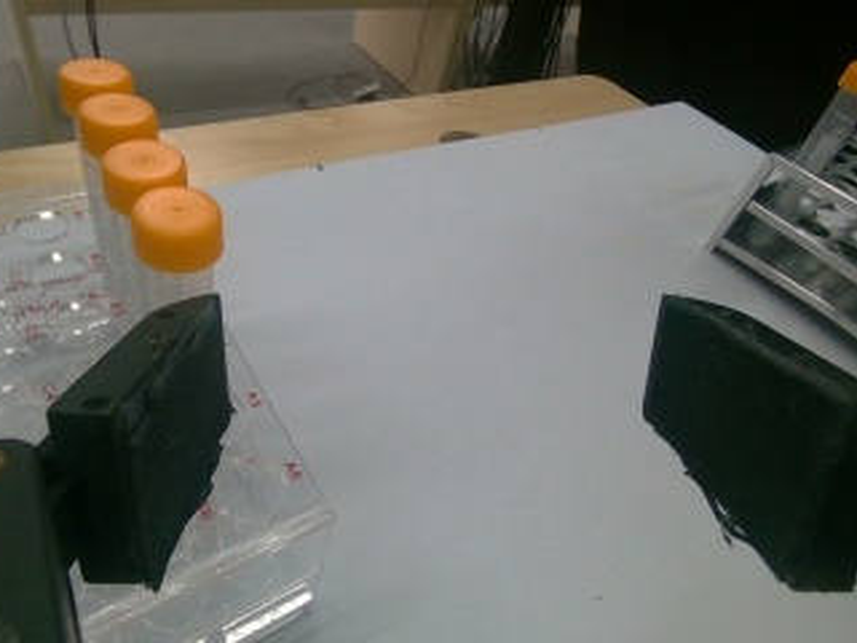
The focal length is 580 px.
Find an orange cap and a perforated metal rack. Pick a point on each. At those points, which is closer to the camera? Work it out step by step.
Orange cap: at (178, 221), depth ≈ 13.3 cm
Perforated metal rack: at (847, 250), depth ≈ 33.2 cm
Depths: 13.3 < 33.2
Answer: orange cap
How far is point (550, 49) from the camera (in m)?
1.44
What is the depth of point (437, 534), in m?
0.22
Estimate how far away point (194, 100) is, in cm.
174.7
